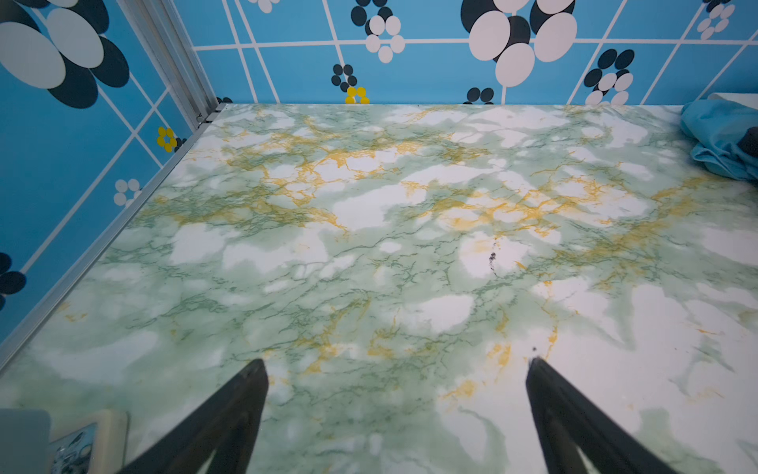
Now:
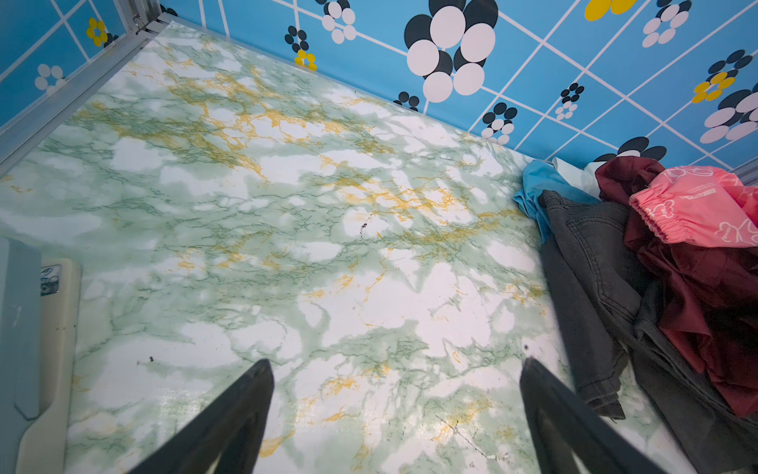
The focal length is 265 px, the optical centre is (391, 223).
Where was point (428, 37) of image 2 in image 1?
[491, 7]
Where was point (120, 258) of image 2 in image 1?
[177, 389]
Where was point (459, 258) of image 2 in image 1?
[666, 271]
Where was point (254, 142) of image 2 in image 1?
[322, 189]
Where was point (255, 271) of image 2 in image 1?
[359, 368]
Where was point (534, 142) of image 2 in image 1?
[670, 85]
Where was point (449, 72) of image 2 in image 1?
[527, 40]
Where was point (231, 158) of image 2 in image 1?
[299, 216]
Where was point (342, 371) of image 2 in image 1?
out of view
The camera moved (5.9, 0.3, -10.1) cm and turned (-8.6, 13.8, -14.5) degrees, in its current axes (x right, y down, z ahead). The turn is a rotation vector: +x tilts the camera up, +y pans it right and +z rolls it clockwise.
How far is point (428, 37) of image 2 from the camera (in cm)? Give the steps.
Same point in image 1: (491, 7)
Lens distortion: small, but non-square pixels can throw off triangulation
Estimated depth: about 43.8 cm
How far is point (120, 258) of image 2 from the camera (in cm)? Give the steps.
Same point in image 1: (177, 389)
Lens distortion: small, but non-square pixels can throw off triangulation
Estimated depth: about 23.0 cm
